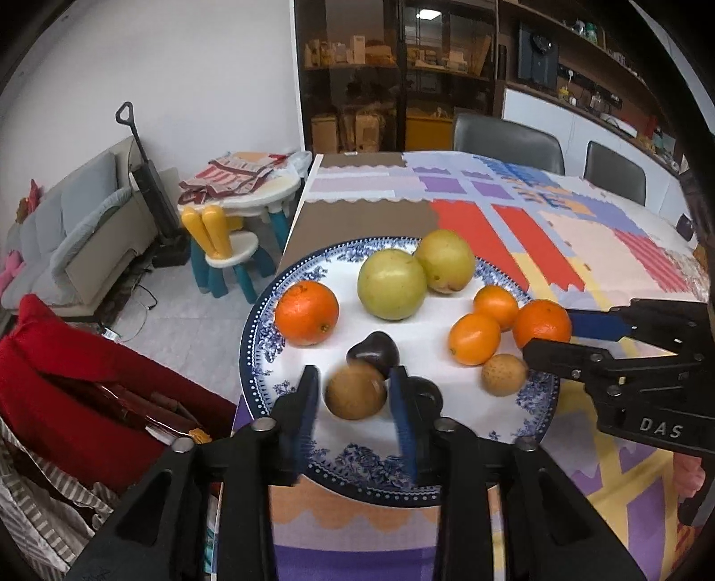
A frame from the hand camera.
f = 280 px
> Regardless of distance from the camera, which is larger, the small tan fruit at pixel x=503, y=374 or the bright orange mandarin?
the bright orange mandarin
> Across the image, toward the round brown rough-skinned fruit at pixel x=355, y=392, which way does the small tan fruit at pixel x=503, y=374 need to go? Left or right?
left
> Which side of the blue-and-white patterned china plate at pixel x=264, y=344 is the dark purple plum on in the image, left or right?
right
> Which side of the image should the large orange tangerine move toward to become horizontally centred?
left
